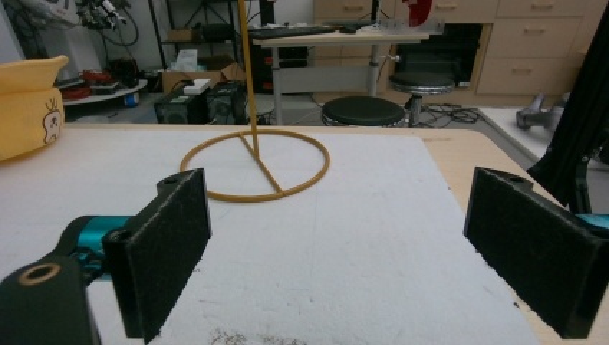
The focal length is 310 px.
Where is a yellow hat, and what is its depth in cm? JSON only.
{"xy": [30, 98], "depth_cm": 34.9}
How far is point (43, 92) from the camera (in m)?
0.361
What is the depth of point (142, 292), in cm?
6.3
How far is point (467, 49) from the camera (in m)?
2.341
